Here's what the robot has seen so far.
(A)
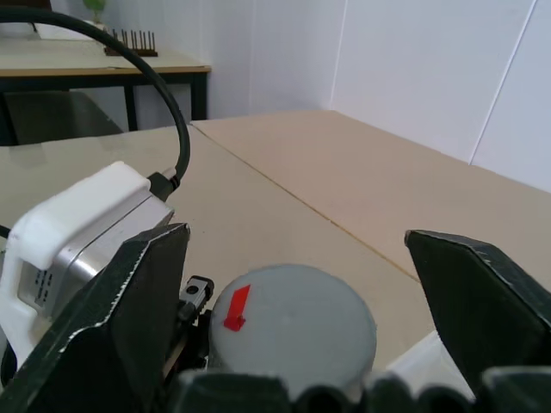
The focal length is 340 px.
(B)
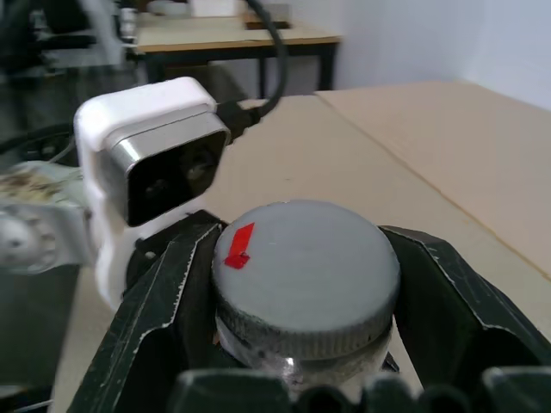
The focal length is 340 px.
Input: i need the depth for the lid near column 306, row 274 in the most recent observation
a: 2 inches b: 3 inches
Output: b
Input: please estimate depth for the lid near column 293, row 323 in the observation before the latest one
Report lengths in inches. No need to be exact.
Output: 4 inches
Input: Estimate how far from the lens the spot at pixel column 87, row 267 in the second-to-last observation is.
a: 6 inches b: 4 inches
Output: b
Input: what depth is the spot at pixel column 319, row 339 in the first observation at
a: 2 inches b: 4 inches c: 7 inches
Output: b
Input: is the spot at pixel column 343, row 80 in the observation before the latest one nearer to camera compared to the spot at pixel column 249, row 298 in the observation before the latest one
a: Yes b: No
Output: b
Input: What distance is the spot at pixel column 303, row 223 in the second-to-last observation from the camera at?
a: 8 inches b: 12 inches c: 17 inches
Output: c
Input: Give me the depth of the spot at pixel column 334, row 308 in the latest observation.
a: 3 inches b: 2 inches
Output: a
